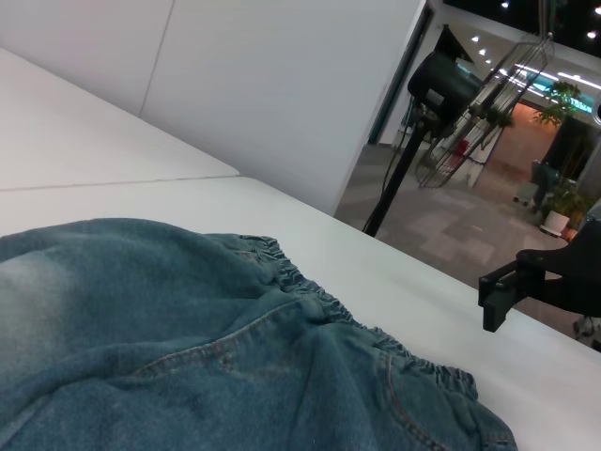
Check: the spot at pixel (122, 160) nearer than 100 centimetres to camera?
a) No b) Yes

b

does the spot at pixel (181, 57) exceed 50 centimetres in distance from the camera
a) Yes b) No

a

From where this photo was taken, how far away is the spot at pixel (304, 412)?
a) 33 centimetres b) 23 centimetres

a

Estimate the real-world distance between the spot at pixel (122, 160) and the spot at pixel (266, 200).
a) 4 centimetres b) 43 centimetres c) 20 centimetres d) 9 centimetres

c

depth of the spot at pixel (266, 200)
a) 472 centimetres b) 80 centimetres c) 144 centimetres d) 261 centimetres

b

Give me the direct distance from the spot at pixel (404, 219) to the spot at pixel (181, 57).
a) 285 centimetres b) 442 centimetres

a

please estimate depth for the spot at pixel (407, 291)
a) 66 centimetres b) 41 centimetres

a

Estimate how far the spot at pixel (53, 68) lies from the spot at pixel (304, 412) in the physical scene.
a) 44 centimetres b) 93 centimetres

b

